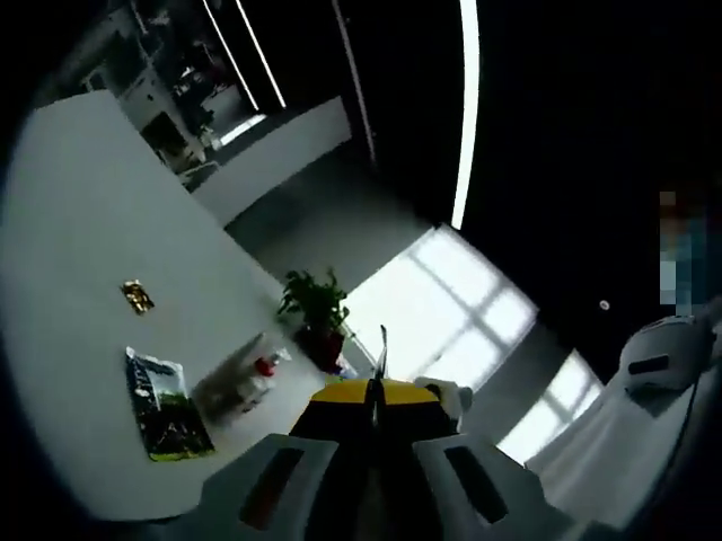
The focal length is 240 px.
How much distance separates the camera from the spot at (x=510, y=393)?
Close to 1.94 m.
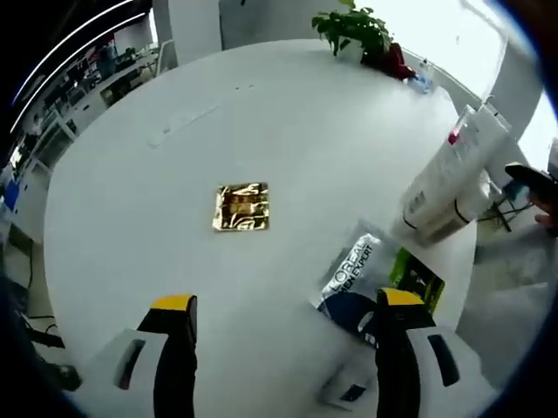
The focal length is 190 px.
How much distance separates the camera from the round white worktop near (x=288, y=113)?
Close to 0.32 m.
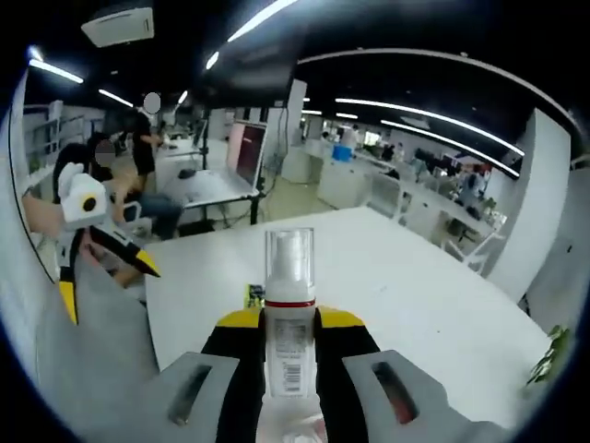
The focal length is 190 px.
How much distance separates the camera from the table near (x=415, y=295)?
Close to 0.50 m.
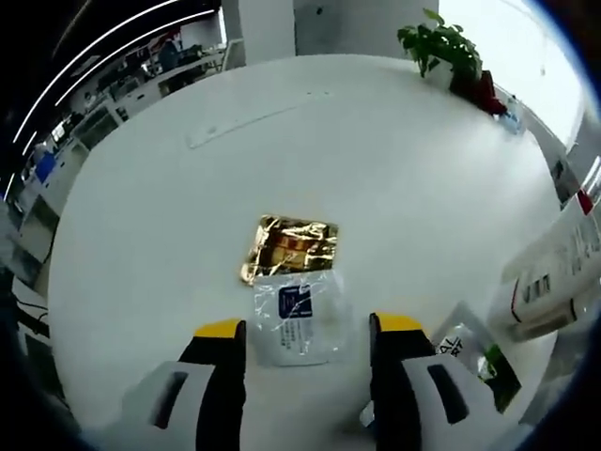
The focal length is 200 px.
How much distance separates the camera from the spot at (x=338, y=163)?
Close to 0.21 m.
